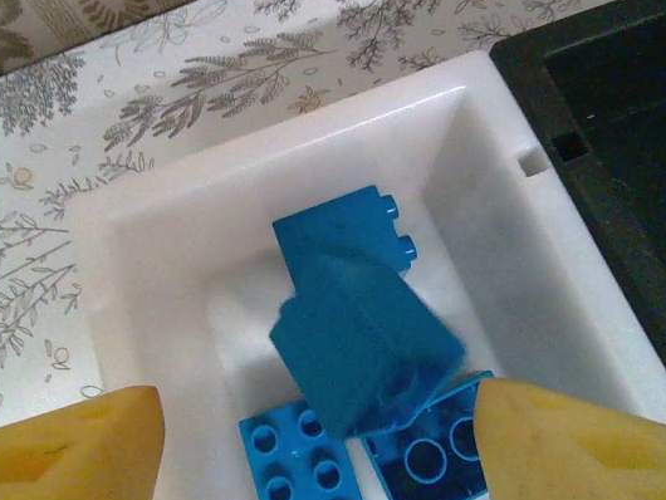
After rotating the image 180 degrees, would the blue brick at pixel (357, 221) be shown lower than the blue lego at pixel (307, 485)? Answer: Yes.
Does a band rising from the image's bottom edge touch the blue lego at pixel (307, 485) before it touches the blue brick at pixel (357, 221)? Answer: Yes.
